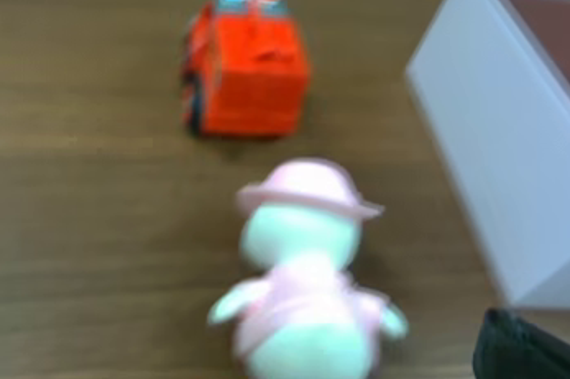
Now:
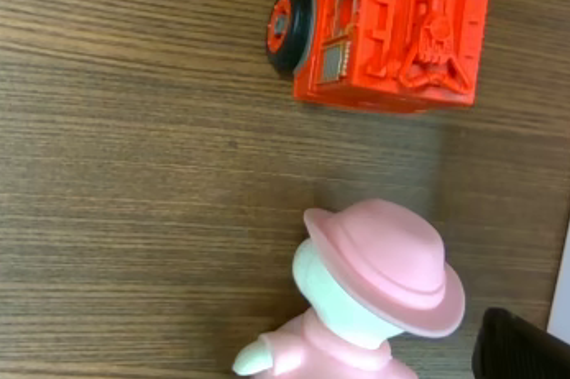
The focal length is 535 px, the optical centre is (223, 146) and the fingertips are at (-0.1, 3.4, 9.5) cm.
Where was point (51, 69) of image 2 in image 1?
[38, 158]
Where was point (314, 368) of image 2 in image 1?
[280, 285]
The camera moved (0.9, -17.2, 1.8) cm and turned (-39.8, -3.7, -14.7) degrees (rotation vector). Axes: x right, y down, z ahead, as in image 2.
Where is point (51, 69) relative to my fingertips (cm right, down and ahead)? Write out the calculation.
Match in image 1: (38, 158)
Lens distortion: small
Corrected for the turn = (38, 158) rotated by (39.8, 3.7, 14.7) degrees = (88, -336)
Parallax in y = -336 - 69 = -405 px
Pixels from centre = -336 - 146 = -482 px
Depth = (focal length * move down - pixels from centre * move ahead) / parallax = (535 * (-17.2) - (-482) * 1.8) / (-405) = (-9202 - (-867.6)) / (-405) = -8334.4 / (-405) = 20.6 cm
Right of the camera = (x - centre x) * depth / focal length = (51 - 223) * 20.6 / 535 = -6.6 cm
Down from the camera = (y - centre y) * depth / focal length = (69 - 146) * 20.6 / 535 = -3.0 cm
Offset = (right, down, depth) - fingertips = (-6.6, -3.0, 20.6) - (-0.1, 3.4, 9.5) = (-6.5, -6.4, 11.1) cm
Would closing now pinch that exact spot? no
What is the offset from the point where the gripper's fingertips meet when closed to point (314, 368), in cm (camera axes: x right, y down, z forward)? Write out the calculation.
Match in image 1: (280, 285)
Lens distortion: small
Corrected for the turn = (280, 285) rotated by (39.8, 3.7, 14.7) degrees = (332, -86)
Parallax in y = -86 - 368 = -454 px
Pixels from centre = -86 - 146 = -232 px
Depth = (focal length * move down - pixels from centre * move ahead) / parallax = (535 * (-17.2) - (-232) * 1.8) / (-454) = (-9202 - (-417.6)) / (-454) = -8784.4 / (-454) = 19.3 cm
Right of the camera = (x - centre x) * depth / focal length = (314 - 223) * 19.3 / 535 = 3.3 cm
Down from the camera = (y - centre y) * depth / focal length = (368 - 146) * 19.3 / 535 = 8.0 cm
Offset = (right, down, depth) - fingertips = (3.3, 8.0, 19.3) - (-0.1, 3.4, 9.5) = (3.4, 4.6, 9.8) cm
Would closing now pinch that exact spot? no
